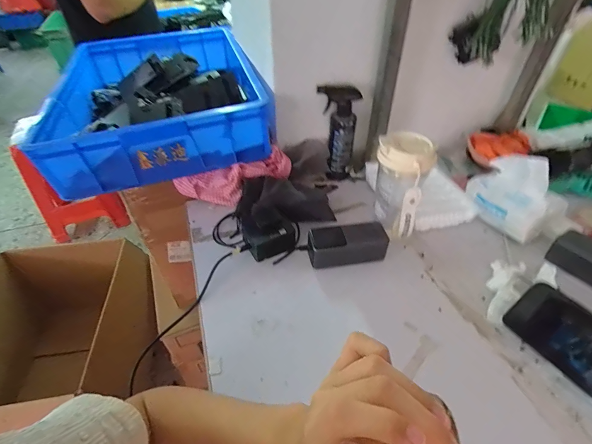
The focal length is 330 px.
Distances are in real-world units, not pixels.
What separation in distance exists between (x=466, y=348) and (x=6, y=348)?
5.489 ft

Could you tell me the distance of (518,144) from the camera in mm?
760

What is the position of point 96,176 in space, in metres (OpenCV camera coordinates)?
(-0.359, -0.082, 0.591)

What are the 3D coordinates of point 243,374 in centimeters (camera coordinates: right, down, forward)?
(-6.9, 20.2, 43.5)

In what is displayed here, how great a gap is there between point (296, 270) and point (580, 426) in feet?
1.318

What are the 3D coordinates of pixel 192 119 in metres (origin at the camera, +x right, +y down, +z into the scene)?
(-0.180, -0.177, 0.571)

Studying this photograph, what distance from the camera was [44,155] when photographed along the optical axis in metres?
0.549

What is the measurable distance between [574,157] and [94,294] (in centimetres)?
157.3

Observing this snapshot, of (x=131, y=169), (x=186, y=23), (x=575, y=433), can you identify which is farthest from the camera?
(x=186, y=23)

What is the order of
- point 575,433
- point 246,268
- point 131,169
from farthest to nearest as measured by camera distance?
point 131,169, point 246,268, point 575,433

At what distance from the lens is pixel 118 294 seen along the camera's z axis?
3.993ft

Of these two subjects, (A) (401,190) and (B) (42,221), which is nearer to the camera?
(A) (401,190)

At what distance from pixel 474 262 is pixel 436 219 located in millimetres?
104

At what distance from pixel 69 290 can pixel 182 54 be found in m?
0.984

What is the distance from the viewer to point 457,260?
0.562m

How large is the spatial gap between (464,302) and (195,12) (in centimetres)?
163.6

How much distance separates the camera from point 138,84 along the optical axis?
2.660 ft

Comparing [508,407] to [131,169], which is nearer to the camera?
[508,407]

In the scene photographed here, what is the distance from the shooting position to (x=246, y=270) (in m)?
0.540

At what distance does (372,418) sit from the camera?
0.154m

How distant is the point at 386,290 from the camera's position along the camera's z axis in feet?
1.713

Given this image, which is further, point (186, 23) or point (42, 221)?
point (42, 221)

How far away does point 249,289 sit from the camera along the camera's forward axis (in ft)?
1.704
